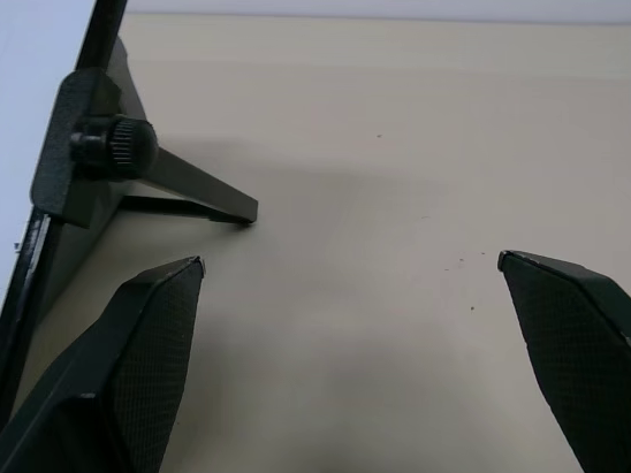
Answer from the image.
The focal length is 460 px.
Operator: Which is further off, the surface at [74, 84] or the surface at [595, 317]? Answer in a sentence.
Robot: Depth comparison of the surface at [74, 84] and the surface at [595, 317]: the farther is the surface at [74, 84].
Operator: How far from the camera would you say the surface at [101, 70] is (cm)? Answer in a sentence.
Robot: The range from the camera to the surface at [101, 70] is 10.8 centimeters.
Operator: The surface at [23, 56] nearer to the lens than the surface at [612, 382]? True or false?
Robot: False
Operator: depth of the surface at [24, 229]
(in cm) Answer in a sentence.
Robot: The distance from the camera to the surface at [24, 229] is 10.5 centimeters.
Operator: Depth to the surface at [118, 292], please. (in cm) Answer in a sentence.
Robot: From the viewpoint of this photo, the surface at [118, 292] is 8.1 centimeters away.
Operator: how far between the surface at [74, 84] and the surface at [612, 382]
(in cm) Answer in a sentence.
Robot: The estimated distance from the surface at [612, 382] to the surface at [74, 84] is 12.4 centimeters.
